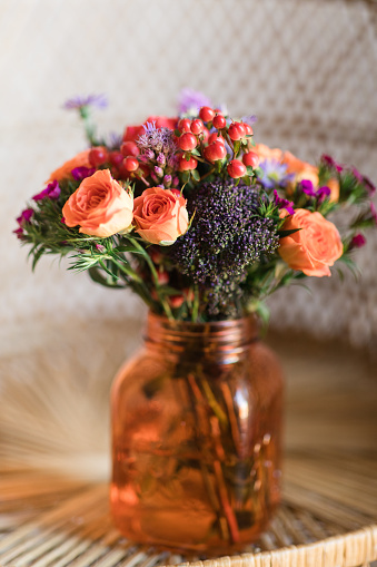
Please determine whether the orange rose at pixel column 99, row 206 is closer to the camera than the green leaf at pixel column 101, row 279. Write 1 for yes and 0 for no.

1

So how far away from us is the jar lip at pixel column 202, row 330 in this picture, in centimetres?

From the lens, the jar lip at pixel column 202, row 330 is about 56.6 centimetres away.

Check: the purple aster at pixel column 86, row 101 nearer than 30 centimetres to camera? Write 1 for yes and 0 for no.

0

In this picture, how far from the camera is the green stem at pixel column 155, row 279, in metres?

Measured from the camera, the green stem at pixel column 155, row 279 is 0.550 metres away.

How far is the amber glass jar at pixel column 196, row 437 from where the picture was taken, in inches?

The z-distance from the camera to the amber glass jar at pixel column 196, row 437 is 22.3 inches.

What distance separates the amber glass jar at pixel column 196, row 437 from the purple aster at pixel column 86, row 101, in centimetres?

The estimated distance from the purple aster at pixel column 86, row 101 to the amber glass jar at pixel column 196, row 437 is 22.9 centimetres.

